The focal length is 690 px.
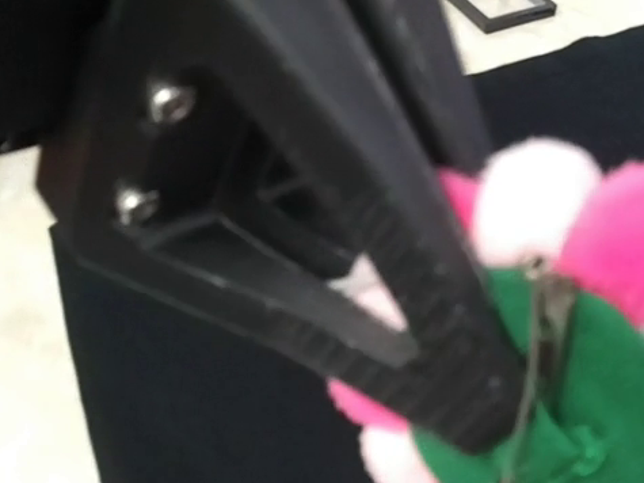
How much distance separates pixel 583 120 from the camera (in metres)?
0.442

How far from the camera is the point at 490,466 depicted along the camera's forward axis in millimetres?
85

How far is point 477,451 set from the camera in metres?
0.085

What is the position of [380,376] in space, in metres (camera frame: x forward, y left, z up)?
(0.089, -0.008, -0.018)

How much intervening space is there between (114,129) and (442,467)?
65mm

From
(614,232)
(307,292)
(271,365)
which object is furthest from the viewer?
(271,365)

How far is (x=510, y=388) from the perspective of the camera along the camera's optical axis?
3.15 inches

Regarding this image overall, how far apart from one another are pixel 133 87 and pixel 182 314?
29.2cm

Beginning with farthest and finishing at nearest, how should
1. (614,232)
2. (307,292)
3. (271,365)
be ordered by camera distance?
(271,365) → (307,292) → (614,232)

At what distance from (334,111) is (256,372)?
280 mm

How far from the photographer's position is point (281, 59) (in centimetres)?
7.5

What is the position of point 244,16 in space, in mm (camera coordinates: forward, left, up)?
(75, 9, 25)

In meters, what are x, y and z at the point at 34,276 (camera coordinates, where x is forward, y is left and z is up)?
(0.406, 0.175, -0.021)

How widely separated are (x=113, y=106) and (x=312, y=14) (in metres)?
0.032

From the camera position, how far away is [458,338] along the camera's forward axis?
0.080 meters

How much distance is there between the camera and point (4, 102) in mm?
97

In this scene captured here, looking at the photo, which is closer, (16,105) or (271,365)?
(16,105)

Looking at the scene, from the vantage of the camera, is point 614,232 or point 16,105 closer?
point 614,232

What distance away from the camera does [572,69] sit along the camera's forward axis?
0.481 meters

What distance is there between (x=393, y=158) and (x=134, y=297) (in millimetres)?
327

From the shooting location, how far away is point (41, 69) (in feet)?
0.318

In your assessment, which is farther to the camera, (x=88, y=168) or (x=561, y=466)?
(x=88, y=168)
